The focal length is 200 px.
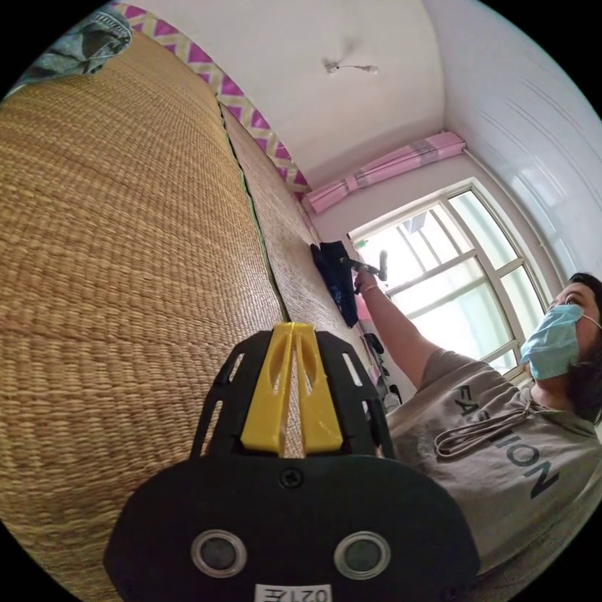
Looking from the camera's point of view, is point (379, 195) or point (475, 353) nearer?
point (475, 353)

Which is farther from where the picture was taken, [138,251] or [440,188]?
[440,188]

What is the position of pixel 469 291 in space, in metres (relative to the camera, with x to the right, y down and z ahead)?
(1.914, -0.152, 1.851)

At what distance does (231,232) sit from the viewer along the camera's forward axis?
1.047ft

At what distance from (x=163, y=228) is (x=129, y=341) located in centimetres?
12.8

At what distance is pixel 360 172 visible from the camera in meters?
2.187

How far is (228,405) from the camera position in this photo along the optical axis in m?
0.068

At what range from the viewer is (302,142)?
6.304 ft

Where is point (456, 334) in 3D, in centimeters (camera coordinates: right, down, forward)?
(173.8, 33.8, 185.7)

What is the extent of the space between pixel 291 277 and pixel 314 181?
8.083 feet

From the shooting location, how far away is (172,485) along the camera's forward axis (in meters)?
0.035

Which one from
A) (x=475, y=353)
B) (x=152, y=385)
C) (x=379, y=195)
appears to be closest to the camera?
(x=152, y=385)

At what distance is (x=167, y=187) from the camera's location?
0.659 ft

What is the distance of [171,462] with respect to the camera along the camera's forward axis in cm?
8.4

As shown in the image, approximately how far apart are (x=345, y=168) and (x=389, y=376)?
2611 mm

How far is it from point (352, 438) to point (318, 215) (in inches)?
106.53

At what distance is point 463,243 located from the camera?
1939 mm

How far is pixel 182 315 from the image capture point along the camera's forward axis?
0.157 meters

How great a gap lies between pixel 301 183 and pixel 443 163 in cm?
194.9

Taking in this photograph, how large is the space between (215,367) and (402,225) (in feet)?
9.084

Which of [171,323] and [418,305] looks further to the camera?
[418,305]

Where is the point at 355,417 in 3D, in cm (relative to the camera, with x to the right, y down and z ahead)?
(2.0, 4.2, 6.5)

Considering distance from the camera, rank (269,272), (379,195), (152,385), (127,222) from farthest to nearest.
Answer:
(379,195)
(269,272)
(127,222)
(152,385)
